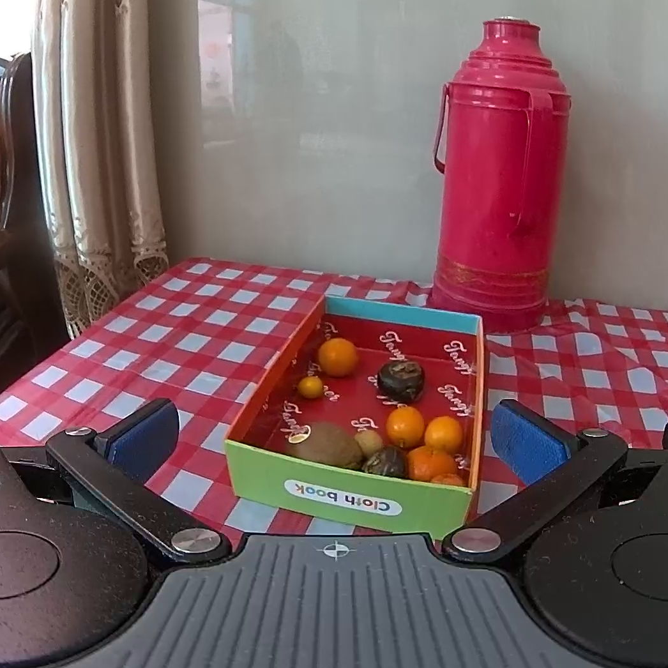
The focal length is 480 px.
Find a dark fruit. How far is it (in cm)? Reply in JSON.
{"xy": [402, 378], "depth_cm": 41.9}
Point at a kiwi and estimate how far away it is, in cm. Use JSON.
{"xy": [327, 444], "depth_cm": 31.6}
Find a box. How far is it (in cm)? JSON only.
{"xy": [444, 341], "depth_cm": 47.9}
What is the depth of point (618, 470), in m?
0.081
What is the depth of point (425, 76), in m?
0.592
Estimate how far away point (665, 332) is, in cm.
52.8
